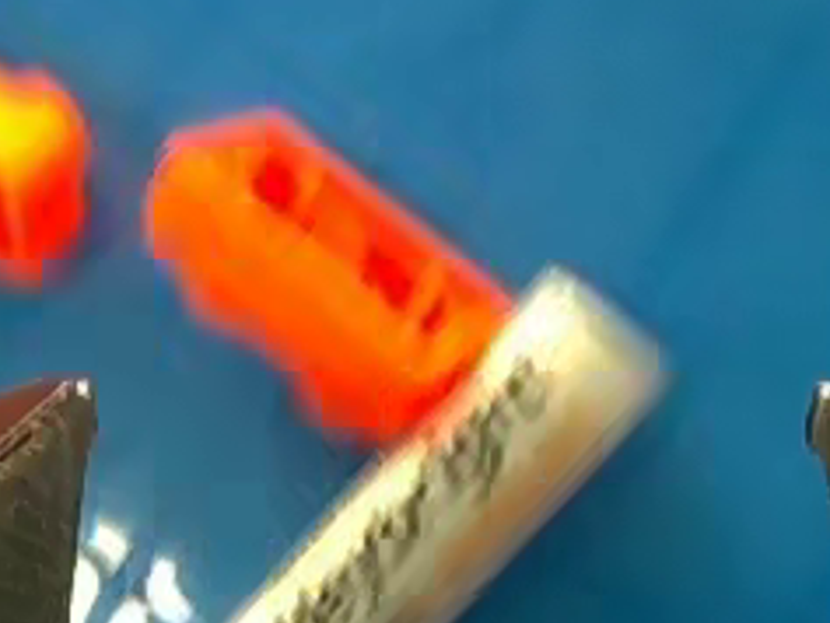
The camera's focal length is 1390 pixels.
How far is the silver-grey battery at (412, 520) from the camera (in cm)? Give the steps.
Physical size ≈ 1.6 cm
Edge pixels: (366, 478), (485, 585)
Size in pixels = sqrt((485 - 366)^2 + (585 - 478)^2) = 160 px
Distance from the camera = focal length * physical size / size in pixels = 1390 * 1.6 / 160 = 13.9 cm
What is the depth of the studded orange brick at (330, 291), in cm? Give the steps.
Physical size ≈ 3.8 cm
Edge pixels: (162, 157), (452, 388)
Size in pixels = sqrt((452 - 162)^2 + (388 - 157)^2) = 371 px
Distance from the camera = focal length * physical size / size in pixels = 1390 * 3.8 / 371 = 14.2 cm
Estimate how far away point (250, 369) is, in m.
0.157
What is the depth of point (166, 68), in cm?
16.8
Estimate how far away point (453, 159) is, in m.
0.155
